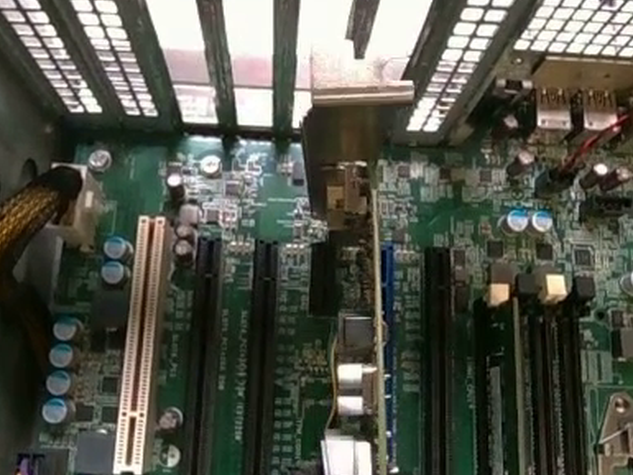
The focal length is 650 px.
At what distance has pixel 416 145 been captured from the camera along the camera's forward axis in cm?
25.3

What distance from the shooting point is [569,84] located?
24.2 cm

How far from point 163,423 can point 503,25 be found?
0.531 feet

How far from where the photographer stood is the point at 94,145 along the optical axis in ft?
0.795

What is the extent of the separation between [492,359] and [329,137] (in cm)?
10.4

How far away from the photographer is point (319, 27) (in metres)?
0.181

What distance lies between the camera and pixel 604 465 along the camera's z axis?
0.224 meters

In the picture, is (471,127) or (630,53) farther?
(471,127)

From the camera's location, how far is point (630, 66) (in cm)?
23.0

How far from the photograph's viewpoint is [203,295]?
230 mm

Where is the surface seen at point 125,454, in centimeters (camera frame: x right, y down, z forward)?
(-6.1, 7.0, 20.5)

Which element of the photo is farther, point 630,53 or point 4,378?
point 630,53

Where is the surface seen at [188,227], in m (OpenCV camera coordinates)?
(-0.046, -0.003, 0.232)

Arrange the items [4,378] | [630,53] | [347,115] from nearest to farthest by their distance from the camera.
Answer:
[347,115], [4,378], [630,53]

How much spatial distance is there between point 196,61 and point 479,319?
131 mm

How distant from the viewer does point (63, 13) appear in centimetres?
17.3

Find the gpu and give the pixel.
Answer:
(354, 368)

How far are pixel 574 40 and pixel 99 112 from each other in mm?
166
